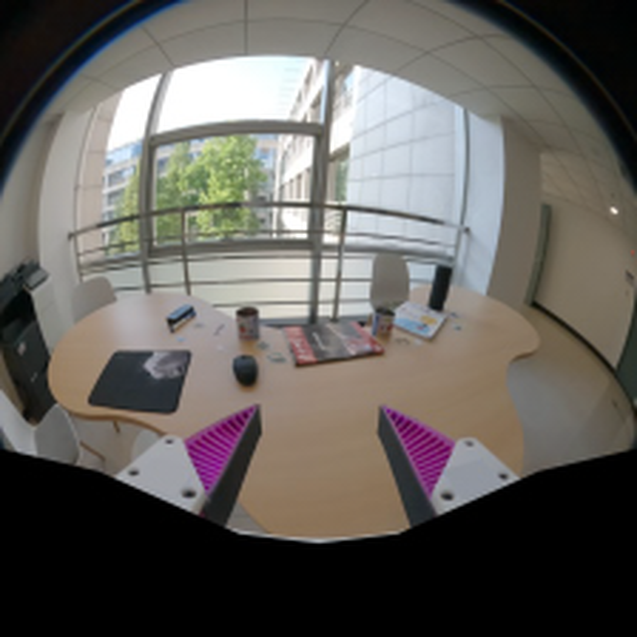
Where in the image do you see the dark mouse mat, and how far from the camera (in millimetres)? If something is missing from the image, reply "unknown".
[137, 379], 514 millimetres
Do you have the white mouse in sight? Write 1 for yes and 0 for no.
0
How much distance lies between the light wooden table seen at [314, 427] and pixel [260, 396], point to point? If something is missing from the image, reply "unknown".
~149 millimetres.
Taking 1000 millimetres as the threshold, is the small dark mouse beyond it from the camera? Write 1 for yes and 0 for no. If something is missing from the image, reply "unknown".
0
Can you see the dark cup? Write 1 for yes and 0 for no.
1
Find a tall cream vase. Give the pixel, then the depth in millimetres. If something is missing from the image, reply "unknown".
unknown
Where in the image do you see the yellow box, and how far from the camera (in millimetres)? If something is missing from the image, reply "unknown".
unknown
